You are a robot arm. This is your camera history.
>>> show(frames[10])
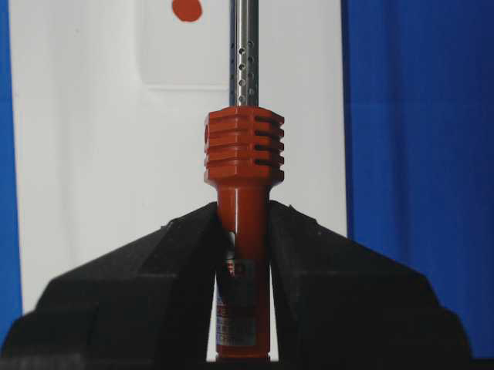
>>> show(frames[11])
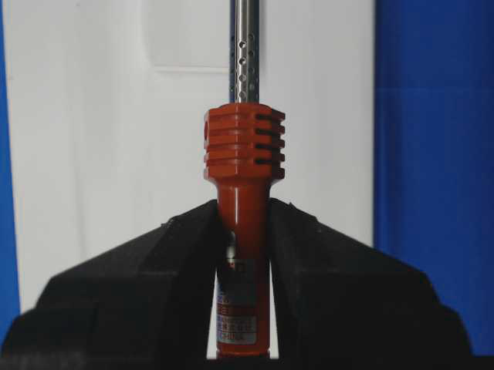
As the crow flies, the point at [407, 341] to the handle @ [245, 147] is 8.5 cm.
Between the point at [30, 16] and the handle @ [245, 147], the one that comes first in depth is the handle @ [245, 147].
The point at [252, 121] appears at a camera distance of 14.5 cm.
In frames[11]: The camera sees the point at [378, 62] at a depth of 33.6 cm.
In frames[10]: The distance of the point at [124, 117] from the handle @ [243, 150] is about 20.7 cm.
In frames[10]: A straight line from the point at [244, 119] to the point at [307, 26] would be 24.0 cm long.
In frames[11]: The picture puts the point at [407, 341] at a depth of 7.0 cm.
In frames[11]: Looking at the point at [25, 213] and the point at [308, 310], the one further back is the point at [25, 213].
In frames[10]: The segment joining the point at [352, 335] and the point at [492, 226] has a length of 37.7 cm.
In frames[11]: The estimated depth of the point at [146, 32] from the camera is 29.7 cm.
